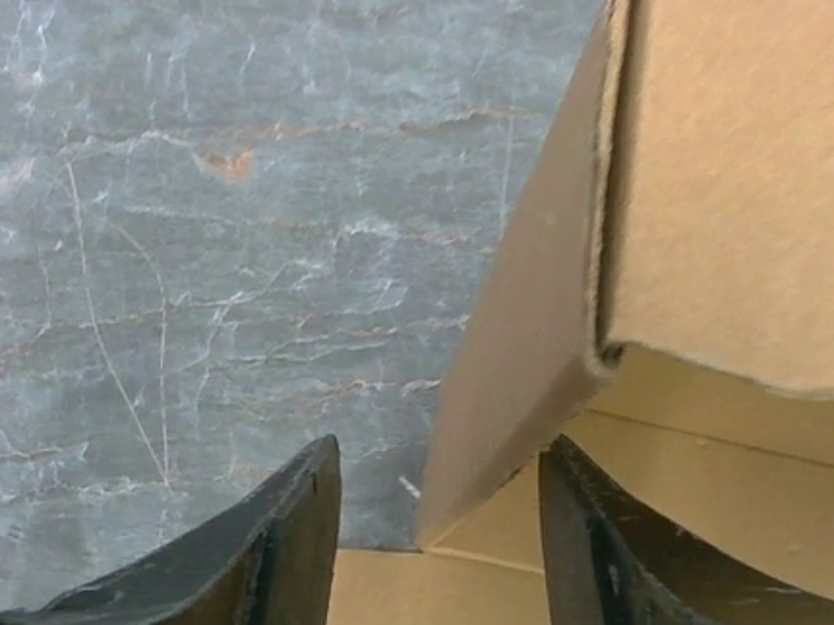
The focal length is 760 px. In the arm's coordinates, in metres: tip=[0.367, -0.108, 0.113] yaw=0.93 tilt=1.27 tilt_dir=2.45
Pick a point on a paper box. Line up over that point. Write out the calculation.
Paper box: at (771, 289)
Spot straight below the gripper: (390, 545)
Gap right in the image ≈ 0.029 m
Gap up in the image ≈ 0.002 m
Image right, in the arm's axes = (cos(yaw), sin(yaw)) = (cos(0.93), sin(0.93)) = (0.598, 0.802)
Image up, in the arm's axes = (-sin(yaw), cos(yaw)) = (-0.802, 0.598)
Move = gap right × image right + gap up × image up = 0.029 × (0.598, 0.802) + 0.002 × (-0.802, 0.598) = (0.016, 0.024) m
New position = tip + move = (0.367, -0.108) + (0.016, 0.024) = (0.383, -0.084) m
Distance to move = √(0.016² + 0.024²) = 0.029 m
Lined up to begin with (within 0.02 m)? 0.029 ≥ 0.02, so no
